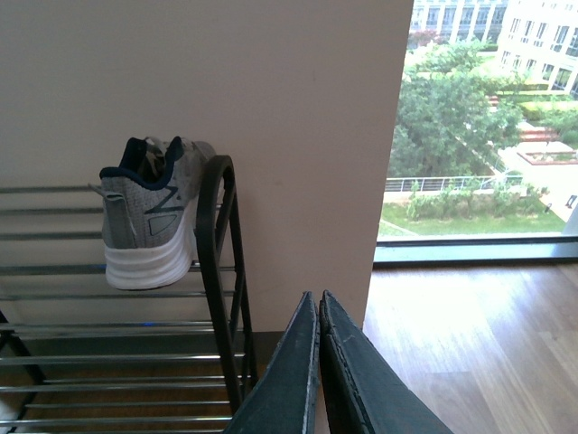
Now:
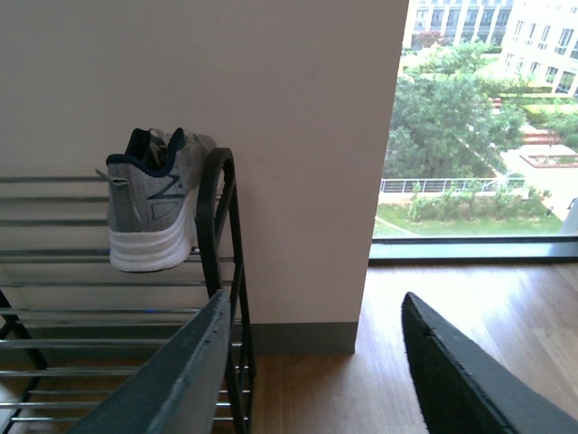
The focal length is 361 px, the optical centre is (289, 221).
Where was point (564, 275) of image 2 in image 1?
[568, 276]
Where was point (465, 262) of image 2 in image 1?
[468, 264]
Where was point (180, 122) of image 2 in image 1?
[178, 128]
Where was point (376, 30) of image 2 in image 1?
[377, 31]
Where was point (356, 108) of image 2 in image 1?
[358, 111]
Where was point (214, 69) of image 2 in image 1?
[211, 74]
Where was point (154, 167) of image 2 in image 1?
[151, 179]
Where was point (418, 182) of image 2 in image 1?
[416, 180]
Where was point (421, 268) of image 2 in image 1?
[424, 270]
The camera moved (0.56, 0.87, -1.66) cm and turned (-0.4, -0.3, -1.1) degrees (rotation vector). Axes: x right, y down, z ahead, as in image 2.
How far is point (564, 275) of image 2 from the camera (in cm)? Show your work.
Same point in image 1: (568, 276)
Lens distortion: small
Corrected for the turn = (568, 276) rotated by (0.4, 0.3, 1.1) degrees = (570, 279)
Disparity in x = 570 − 564 = 6 px, too small to triangulate
Estimated depth ≈ 120.9 cm
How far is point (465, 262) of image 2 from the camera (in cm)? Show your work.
Same point in image 1: (468, 264)
Lens distortion: small
Corrected for the turn = (468, 264) rotated by (0.4, 0.3, 1.1) degrees = (469, 265)
Disparity in x = 469 − 465 = 4 px, too small to triangulate
Estimated depth ≈ 125.6 cm
